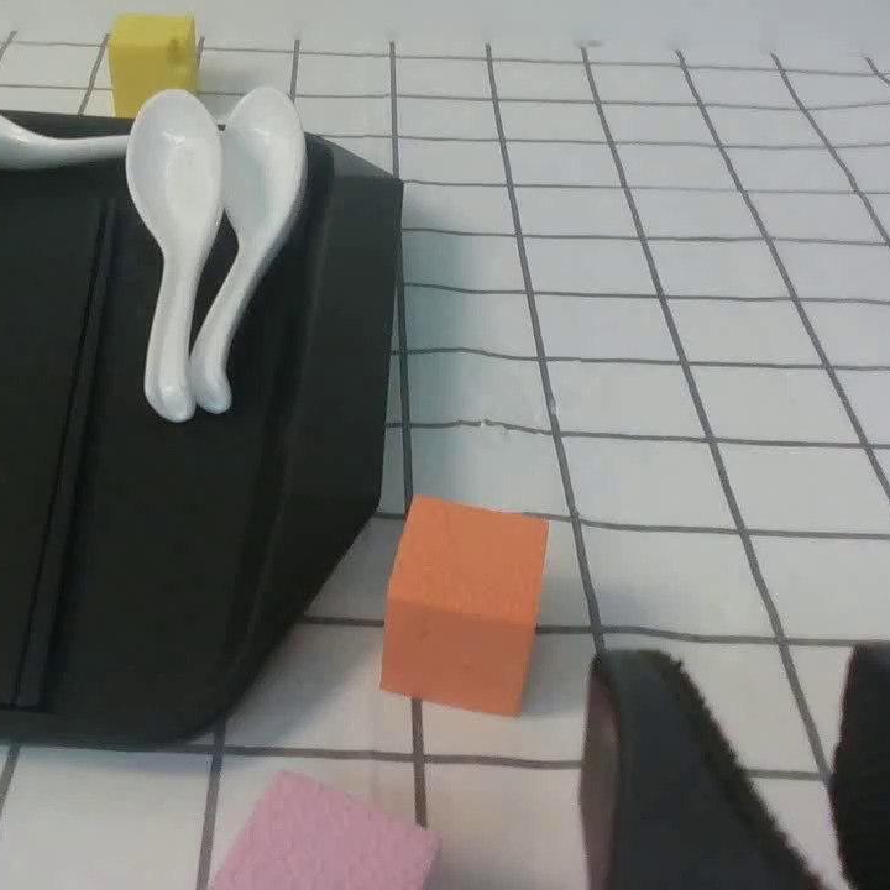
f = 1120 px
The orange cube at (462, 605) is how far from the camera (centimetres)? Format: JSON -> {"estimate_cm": 27.3}
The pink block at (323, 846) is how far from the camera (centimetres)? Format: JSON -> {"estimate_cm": 23.5}
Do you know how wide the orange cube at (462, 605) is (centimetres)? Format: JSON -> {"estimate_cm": 3.7}
